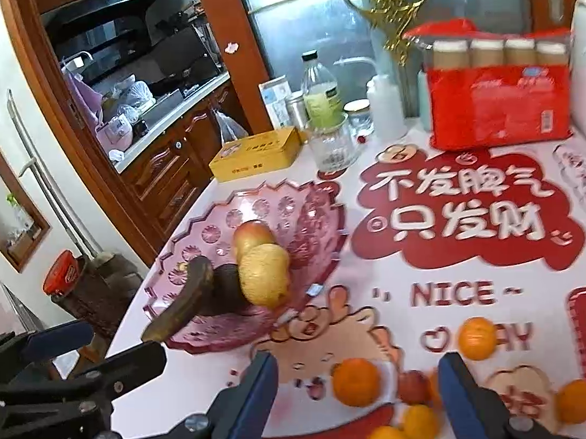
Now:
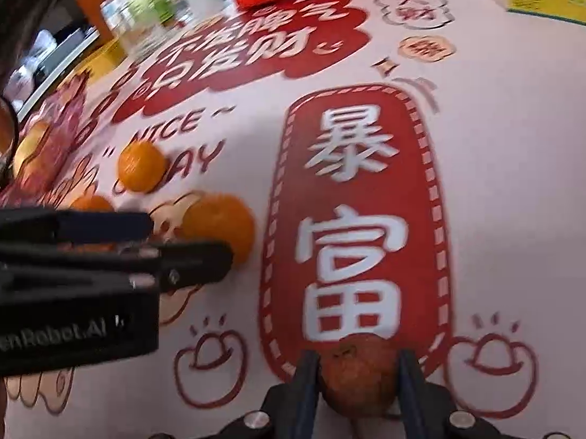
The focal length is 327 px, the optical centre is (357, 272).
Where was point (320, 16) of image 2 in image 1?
[531, 188]
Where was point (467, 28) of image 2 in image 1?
out of view
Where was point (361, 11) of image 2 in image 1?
[560, 191]
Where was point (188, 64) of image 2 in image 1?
[426, 211]
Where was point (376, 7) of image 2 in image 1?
[568, 186]
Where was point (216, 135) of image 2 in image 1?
[520, 316]
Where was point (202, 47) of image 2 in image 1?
[425, 190]
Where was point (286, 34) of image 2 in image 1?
[516, 208]
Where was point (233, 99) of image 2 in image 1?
[513, 279]
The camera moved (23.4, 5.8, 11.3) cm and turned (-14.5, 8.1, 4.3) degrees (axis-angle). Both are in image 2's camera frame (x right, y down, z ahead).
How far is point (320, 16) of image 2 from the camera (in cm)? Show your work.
Same point in image 1: (531, 188)
Lens distortion: too large to triangulate
Estimated depth ≈ 30.4 cm
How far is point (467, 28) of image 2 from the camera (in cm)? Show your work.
Same point in image 1: out of view, so can't triangulate
Estimated depth ≈ 25.3 cm
